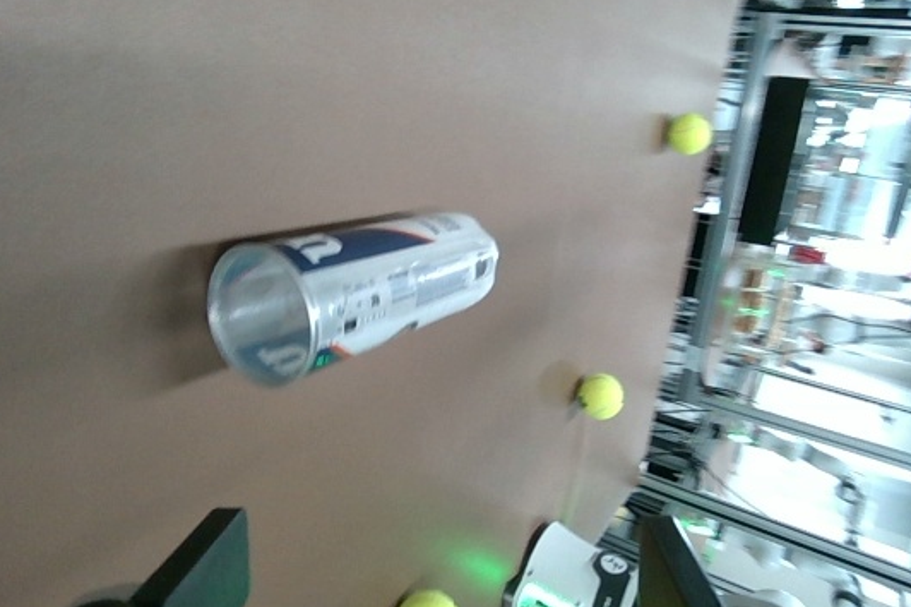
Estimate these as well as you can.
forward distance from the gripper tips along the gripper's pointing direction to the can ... 20 cm.
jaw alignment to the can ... Left 6 cm, up 5 cm.
